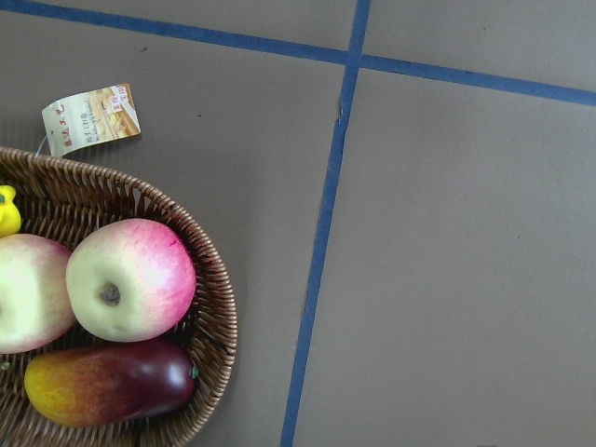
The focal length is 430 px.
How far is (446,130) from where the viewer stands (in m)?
0.328

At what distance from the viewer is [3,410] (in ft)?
1.102

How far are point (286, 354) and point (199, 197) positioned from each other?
14.3 centimetres

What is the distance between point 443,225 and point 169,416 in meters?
0.254

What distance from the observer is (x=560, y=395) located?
0.345m

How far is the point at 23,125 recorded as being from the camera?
33.6cm

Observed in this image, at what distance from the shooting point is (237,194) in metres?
0.337

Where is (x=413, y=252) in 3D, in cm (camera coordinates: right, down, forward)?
(9.0, 2.4, 33.8)

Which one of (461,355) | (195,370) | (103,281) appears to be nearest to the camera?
(103,281)

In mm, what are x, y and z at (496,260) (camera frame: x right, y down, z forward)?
(154, 30, 337)

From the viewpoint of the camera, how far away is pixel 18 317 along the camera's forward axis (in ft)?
0.889

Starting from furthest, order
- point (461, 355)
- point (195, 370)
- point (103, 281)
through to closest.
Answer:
point (461, 355)
point (195, 370)
point (103, 281)

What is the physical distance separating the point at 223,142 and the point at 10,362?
0.244 m

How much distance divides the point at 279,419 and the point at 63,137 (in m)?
0.279

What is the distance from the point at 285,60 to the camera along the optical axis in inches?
12.85

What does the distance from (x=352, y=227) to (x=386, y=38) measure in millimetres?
145

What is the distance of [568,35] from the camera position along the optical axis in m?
0.319

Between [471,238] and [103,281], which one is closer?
[103,281]

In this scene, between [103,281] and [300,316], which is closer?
[103,281]

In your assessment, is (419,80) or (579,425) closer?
(419,80)

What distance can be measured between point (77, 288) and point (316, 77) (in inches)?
8.68

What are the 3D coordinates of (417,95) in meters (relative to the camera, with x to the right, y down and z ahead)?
(0.090, -0.096, 0.326)

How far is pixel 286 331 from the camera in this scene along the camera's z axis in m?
0.345
